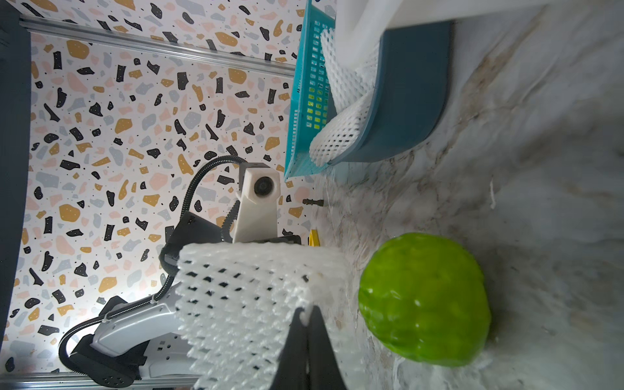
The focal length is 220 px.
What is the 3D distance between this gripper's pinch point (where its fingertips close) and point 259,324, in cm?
3.3

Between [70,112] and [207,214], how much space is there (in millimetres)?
533

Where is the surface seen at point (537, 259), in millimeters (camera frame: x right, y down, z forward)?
(113, 30, 107)

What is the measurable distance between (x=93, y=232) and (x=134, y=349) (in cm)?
55.5

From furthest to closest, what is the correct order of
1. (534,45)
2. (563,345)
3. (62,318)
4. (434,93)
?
1. (62,318)
2. (434,93)
3. (534,45)
4. (563,345)

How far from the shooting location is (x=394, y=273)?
12.9 cm

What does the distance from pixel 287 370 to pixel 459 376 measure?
149mm

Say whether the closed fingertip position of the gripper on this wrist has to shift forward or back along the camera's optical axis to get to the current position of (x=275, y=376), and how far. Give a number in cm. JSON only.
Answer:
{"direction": "back", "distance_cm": 3.4}

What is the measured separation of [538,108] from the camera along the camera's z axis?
0.367 ft

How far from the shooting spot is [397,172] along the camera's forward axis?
0.781 ft

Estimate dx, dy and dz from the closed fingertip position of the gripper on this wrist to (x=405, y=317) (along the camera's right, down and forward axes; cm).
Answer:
(5.3, 1.2, 2.3)

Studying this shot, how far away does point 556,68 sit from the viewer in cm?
10.6

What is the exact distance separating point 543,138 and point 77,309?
1.121 meters

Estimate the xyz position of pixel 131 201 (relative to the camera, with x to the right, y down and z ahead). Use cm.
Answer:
(-60.1, 2.5, 74.4)

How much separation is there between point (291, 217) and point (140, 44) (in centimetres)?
73.2

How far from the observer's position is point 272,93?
79.9 centimetres

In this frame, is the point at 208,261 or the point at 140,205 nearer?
the point at 208,261

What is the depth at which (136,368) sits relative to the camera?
14.84 inches

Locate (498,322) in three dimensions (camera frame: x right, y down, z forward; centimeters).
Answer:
(10.8, 6.8, 12.3)

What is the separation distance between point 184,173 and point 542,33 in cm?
85.5

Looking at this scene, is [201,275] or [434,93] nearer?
[201,275]

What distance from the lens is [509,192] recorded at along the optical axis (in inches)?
4.82

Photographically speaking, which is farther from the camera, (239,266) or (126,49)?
(126,49)

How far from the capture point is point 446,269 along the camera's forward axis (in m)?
0.119

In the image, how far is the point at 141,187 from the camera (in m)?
0.749

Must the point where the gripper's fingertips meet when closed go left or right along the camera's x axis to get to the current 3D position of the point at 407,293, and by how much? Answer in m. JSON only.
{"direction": "right", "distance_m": 0.054}

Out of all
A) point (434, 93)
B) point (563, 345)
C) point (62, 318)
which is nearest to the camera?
point (563, 345)
